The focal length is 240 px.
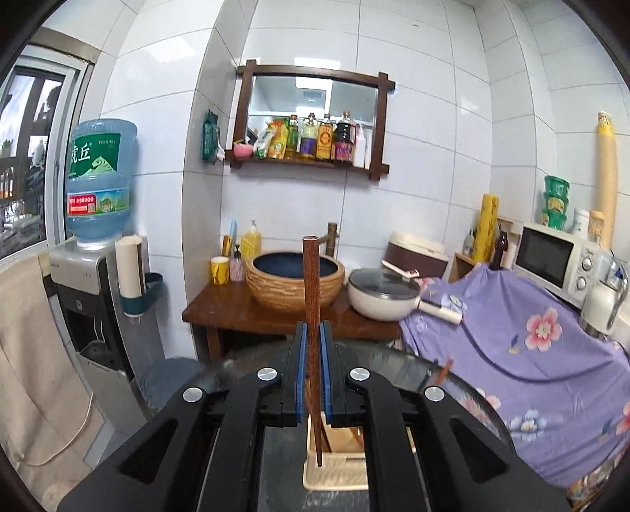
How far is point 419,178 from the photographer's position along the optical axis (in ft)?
3.630

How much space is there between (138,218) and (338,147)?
850mm

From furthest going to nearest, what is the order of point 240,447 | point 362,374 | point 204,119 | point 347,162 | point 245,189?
point 245,189 → point 347,162 → point 204,119 → point 362,374 → point 240,447

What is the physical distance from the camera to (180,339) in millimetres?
864

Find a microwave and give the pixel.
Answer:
[555,261]

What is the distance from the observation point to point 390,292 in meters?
0.811

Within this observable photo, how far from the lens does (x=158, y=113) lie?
59.5 cm

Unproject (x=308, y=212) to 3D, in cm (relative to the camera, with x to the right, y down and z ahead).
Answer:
(-2.8, -25.2, 114.0)

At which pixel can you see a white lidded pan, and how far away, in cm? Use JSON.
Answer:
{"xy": [384, 295], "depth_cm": 78.9}

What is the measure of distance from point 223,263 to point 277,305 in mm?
368

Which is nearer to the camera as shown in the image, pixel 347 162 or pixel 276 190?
pixel 347 162

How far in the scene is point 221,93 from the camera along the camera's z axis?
0.795m

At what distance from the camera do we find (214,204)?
1.018 m

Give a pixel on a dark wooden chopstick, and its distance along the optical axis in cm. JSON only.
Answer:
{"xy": [312, 299], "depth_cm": 11.7}

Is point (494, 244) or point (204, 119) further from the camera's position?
point (494, 244)

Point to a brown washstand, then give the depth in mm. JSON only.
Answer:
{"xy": [244, 308], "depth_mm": 858}

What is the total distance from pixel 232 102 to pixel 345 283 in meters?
1.067

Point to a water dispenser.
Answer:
(91, 284)

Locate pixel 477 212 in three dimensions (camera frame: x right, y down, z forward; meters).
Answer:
(0.964, -0.313, 1.169)

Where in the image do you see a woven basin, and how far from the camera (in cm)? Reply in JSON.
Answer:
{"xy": [295, 282], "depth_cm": 77.4}

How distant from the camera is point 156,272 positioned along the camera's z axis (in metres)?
0.775

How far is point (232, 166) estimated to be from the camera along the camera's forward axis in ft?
3.395

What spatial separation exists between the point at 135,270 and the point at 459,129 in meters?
1.604
